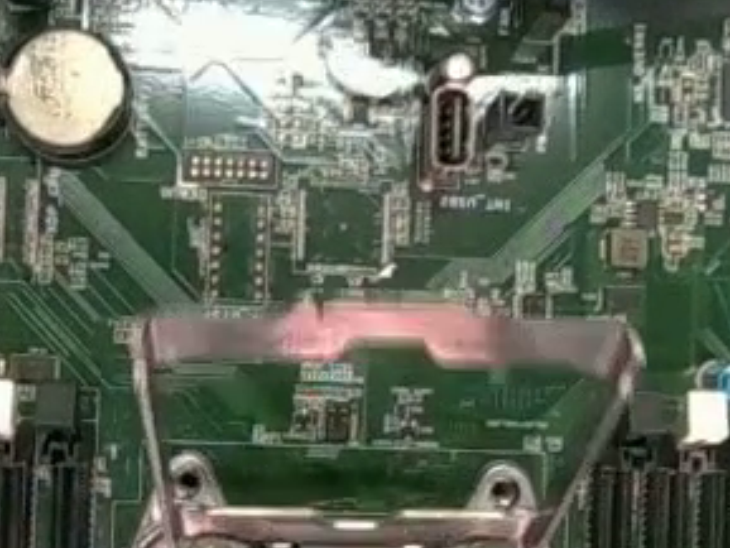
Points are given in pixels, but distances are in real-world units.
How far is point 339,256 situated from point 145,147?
3.9 cm

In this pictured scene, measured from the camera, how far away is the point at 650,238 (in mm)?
185

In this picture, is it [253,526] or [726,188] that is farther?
[726,188]

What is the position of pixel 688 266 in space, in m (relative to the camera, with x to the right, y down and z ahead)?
(0.059, -0.001, 0.184)

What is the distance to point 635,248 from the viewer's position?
0.596 ft

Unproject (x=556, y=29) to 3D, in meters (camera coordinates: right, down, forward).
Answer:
(0.035, -0.044, 0.187)

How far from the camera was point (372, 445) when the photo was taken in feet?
0.57

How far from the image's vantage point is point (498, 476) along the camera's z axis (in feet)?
0.58

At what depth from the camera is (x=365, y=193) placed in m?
0.18

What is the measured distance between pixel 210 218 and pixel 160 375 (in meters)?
0.03

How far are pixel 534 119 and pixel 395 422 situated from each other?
5.8 centimetres

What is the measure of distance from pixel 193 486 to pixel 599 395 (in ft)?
0.24

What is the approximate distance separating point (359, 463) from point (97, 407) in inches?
1.84

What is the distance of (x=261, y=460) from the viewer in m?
0.17

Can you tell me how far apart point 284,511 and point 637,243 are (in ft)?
0.26

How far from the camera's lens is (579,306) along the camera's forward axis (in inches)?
7.15

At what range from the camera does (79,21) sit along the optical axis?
0.585 ft

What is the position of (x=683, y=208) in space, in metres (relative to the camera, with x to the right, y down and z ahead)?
(0.058, -0.012, 0.186)

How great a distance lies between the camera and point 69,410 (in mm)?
153
